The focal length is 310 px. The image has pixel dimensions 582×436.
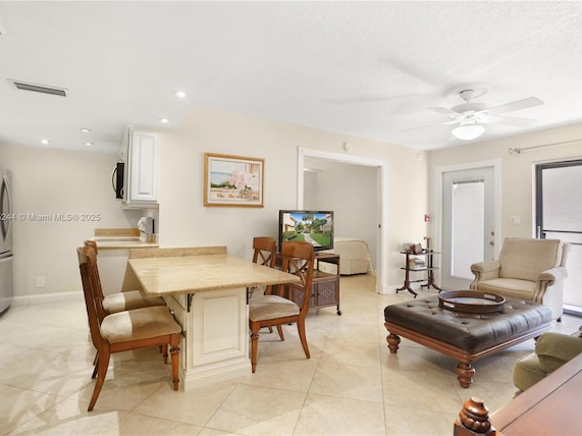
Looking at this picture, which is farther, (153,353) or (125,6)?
(153,353)

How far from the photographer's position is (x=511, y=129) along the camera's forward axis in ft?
13.9

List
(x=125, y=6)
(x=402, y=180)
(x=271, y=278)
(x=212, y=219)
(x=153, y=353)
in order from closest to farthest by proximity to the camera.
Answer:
1. (x=125, y=6)
2. (x=271, y=278)
3. (x=153, y=353)
4. (x=212, y=219)
5. (x=402, y=180)

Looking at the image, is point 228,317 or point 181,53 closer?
point 181,53

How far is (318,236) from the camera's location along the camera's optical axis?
12.9ft

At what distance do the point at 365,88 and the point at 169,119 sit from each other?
1875mm

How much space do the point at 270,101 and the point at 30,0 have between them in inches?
84.4

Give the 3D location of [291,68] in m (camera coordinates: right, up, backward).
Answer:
(0.00, 1.24, -2.58)

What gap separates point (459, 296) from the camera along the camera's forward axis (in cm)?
293

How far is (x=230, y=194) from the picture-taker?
142 inches

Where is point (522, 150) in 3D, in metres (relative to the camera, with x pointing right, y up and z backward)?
(3.30, 0.96, -4.38)

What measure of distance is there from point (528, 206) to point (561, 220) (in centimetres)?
40

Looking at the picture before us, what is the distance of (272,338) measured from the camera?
310cm

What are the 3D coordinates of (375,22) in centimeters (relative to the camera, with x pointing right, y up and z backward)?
(53, 123, -196)

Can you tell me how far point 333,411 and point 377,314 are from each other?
2.17m

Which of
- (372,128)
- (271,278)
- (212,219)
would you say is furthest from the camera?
(372,128)

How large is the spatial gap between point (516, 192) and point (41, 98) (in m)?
5.60

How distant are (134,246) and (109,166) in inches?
85.3

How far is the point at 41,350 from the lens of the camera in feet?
9.15

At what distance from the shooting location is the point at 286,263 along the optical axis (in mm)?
2956

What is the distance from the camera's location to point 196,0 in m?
1.55

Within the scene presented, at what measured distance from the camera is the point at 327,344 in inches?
115

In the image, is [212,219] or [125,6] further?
[212,219]
